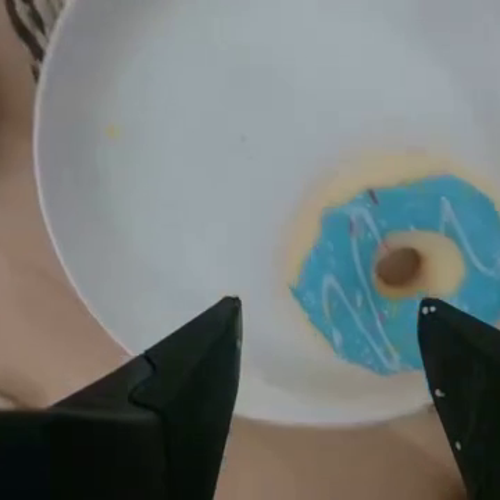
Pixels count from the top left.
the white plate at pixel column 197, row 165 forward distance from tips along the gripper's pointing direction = 76mm
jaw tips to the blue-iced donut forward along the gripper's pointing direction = 49mm
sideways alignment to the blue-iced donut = right: 29mm
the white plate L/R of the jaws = left
